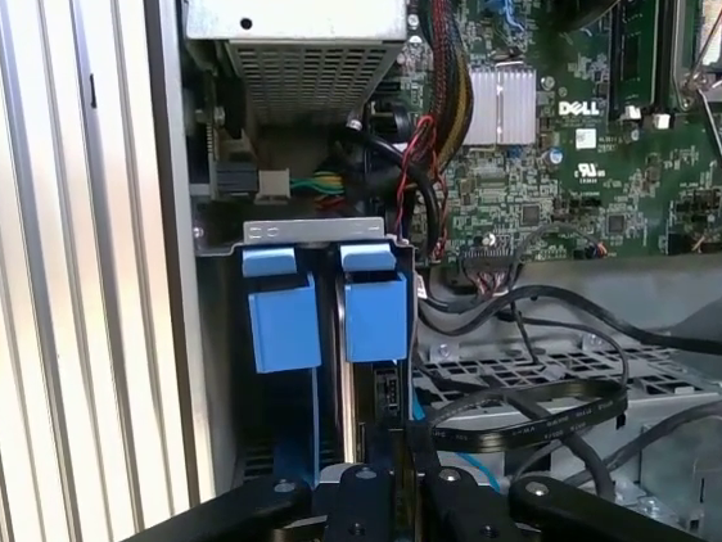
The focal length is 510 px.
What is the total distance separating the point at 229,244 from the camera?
0.163 m

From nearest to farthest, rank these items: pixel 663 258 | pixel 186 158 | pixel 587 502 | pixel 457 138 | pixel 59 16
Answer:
pixel 587 502
pixel 186 158
pixel 457 138
pixel 59 16
pixel 663 258

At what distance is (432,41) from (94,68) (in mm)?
194

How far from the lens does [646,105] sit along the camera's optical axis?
0.949 feet

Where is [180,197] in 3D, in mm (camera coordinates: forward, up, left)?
(142, 21, 50)

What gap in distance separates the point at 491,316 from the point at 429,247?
0.106 meters

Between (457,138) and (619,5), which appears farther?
(619,5)

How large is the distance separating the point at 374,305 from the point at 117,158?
21.1cm

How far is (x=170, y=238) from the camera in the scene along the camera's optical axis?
0.145 metres

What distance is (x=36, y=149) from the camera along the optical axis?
28.6cm

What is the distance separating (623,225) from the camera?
1.067 ft

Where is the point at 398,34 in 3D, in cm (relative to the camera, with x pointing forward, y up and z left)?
(14.9, 6.8, -1.1)

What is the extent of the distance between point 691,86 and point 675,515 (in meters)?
0.249

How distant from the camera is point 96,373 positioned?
30.2 centimetres

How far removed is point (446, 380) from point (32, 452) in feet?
0.827

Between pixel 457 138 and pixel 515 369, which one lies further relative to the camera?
pixel 515 369

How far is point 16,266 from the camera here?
28.9cm

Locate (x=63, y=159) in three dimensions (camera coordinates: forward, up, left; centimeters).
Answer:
(28.9, 6.4, 17.1)

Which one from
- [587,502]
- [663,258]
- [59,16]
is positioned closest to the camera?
[587,502]

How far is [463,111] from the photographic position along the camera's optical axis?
234mm

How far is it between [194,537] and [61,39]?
0.299 metres

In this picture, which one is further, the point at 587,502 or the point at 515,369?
the point at 515,369

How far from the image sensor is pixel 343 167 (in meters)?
0.259
